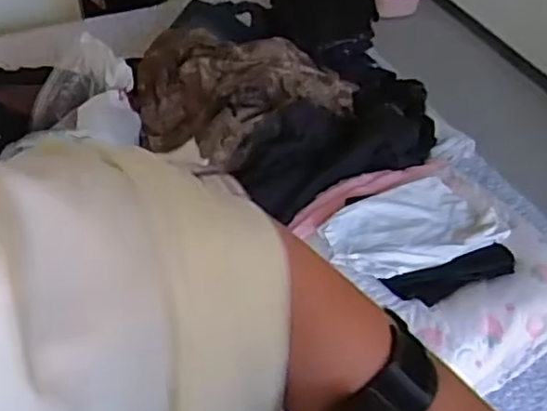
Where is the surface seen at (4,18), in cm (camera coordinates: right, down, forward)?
(-100.5, -69.8, 242.7)

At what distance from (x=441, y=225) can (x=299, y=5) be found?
3.339ft

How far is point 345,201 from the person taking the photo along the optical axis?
1.35m

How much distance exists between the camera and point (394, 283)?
1199 mm

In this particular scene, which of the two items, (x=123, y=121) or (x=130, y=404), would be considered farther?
(x=123, y=121)

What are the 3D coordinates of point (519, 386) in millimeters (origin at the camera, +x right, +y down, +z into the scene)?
(463, 340, 1228)

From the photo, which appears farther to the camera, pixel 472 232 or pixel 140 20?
pixel 140 20

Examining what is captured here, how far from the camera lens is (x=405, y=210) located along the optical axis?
4.451 ft

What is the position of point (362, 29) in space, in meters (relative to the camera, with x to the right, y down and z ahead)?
(0.268, -0.528, 1.960)

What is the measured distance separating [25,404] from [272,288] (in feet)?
0.38

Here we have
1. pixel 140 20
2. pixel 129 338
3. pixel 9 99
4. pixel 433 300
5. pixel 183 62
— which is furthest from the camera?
pixel 140 20

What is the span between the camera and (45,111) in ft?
4.85

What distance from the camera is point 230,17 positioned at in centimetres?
195.9

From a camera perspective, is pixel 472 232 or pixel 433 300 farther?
pixel 472 232

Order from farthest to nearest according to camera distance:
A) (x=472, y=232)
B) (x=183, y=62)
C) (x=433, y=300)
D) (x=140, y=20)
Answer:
(x=140, y=20) > (x=183, y=62) > (x=472, y=232) > (x=433, y=300)

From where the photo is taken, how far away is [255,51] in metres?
1.73

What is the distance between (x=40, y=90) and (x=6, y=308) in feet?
4.45

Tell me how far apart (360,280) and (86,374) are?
1.00 metres

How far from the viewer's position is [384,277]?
3.975ft

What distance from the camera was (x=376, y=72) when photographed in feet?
6.45

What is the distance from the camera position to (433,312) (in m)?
1.17

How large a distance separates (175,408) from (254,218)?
3.62 inches

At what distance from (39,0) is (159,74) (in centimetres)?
104.8
